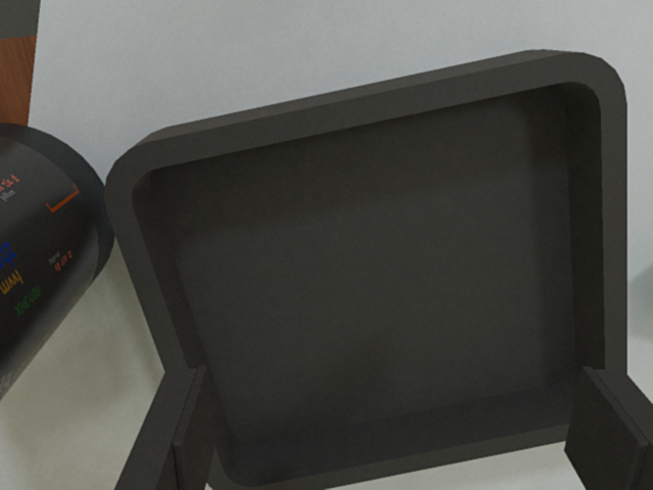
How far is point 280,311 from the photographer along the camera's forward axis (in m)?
0.164

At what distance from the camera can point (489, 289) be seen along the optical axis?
0.543 ft

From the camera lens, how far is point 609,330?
15.1 centimetres

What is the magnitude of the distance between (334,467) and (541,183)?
0.101 meters

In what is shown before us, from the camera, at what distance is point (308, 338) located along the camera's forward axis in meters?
0.168

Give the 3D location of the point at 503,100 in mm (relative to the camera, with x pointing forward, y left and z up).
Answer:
(146, -46, 38)

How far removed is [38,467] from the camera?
183 mm

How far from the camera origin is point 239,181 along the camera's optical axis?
14.9 centimetres

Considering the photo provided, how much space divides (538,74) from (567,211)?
0.157ft

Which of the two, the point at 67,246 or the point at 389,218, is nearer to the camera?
the point at 67,246

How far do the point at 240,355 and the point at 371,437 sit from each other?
48 millimetres

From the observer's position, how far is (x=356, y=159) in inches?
5.87

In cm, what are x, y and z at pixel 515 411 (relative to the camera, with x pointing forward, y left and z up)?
(17.1, -5.8, -5.1)

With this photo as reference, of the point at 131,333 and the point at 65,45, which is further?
the point at 131,333

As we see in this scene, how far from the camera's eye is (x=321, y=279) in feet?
0.528

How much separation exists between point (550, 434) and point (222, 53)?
0.140m

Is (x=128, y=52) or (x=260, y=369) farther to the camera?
(x=260, y=369)
